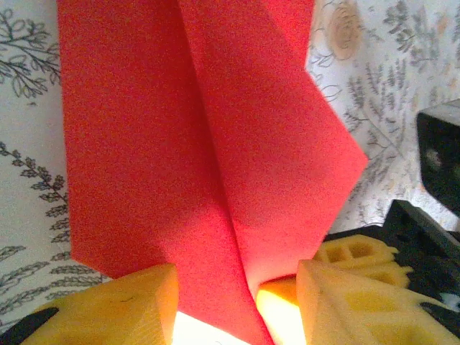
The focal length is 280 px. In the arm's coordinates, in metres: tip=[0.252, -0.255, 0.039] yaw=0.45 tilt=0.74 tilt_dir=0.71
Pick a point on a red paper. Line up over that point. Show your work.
Red paper: at (155, 141)
Where the gripper would land: (203, 252)
Offset right in the image ≈ -0.015 m
Offset up in the image ≈ 0.045 m
Image right, in the arm's axes = (cos(yaw), sin(yaw)) = (cos(0.45), sin(0.45)) = (0.900, 0.435)
Image up, in the arm's axes = (-sin(yaw), cos(yaw)) = (-0.435, 0.900)
Move = offset right × image right + offset up × image up = -0.015 × (0.900, 0.435) + 0.045 × (-0.435, 0.900) = (-0.033, 0.034) m
Target = tip + move = (0.252, -0.255) + (-0.033, 0.034) = (0.219, -0.221) m
Distance to move = √((-0.033)² + 0.034²) = 0.047 m
Lined up before moving (within 0.02 m)? 0.047 ≥ 0.02, so no
